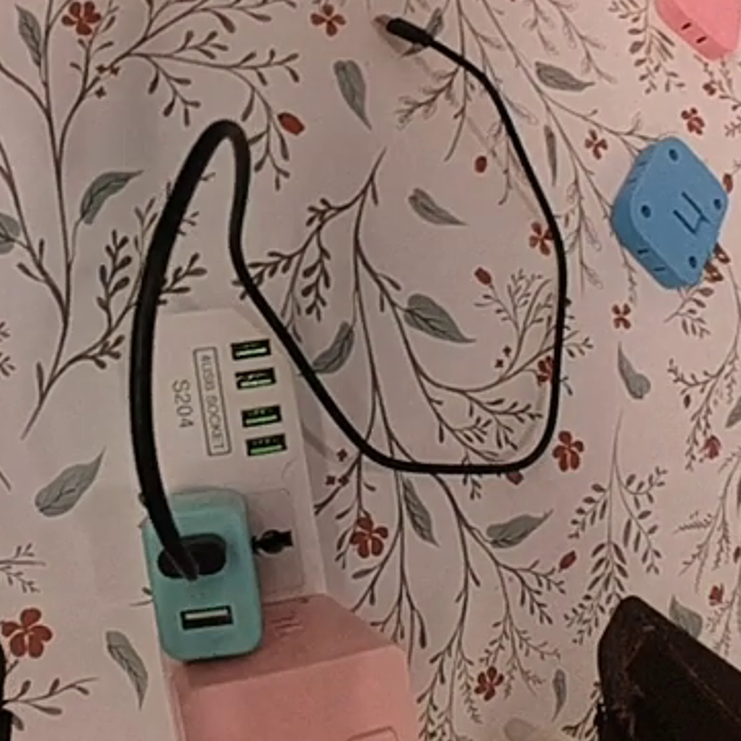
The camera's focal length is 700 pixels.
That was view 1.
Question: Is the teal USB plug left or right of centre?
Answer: left

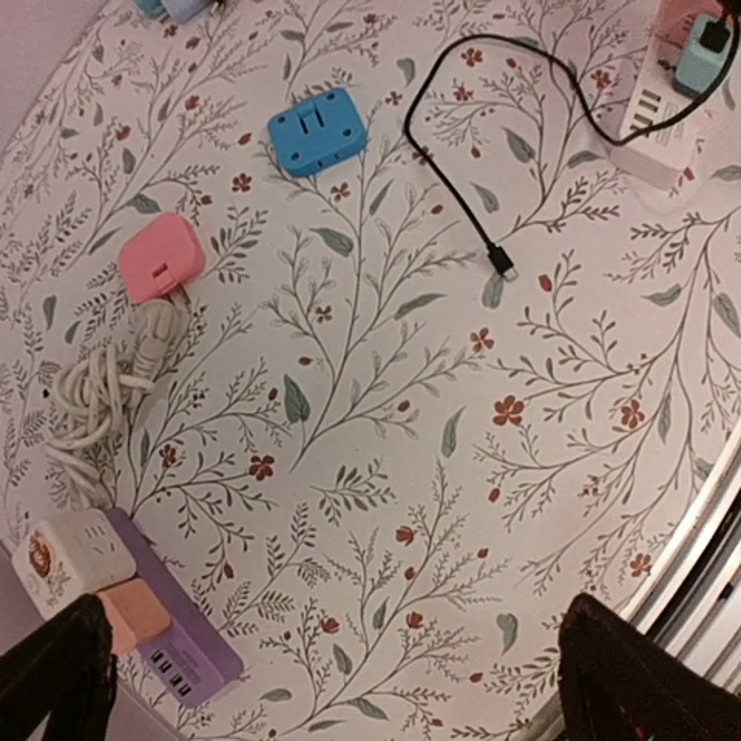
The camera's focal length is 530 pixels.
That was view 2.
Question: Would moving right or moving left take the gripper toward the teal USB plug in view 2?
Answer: right

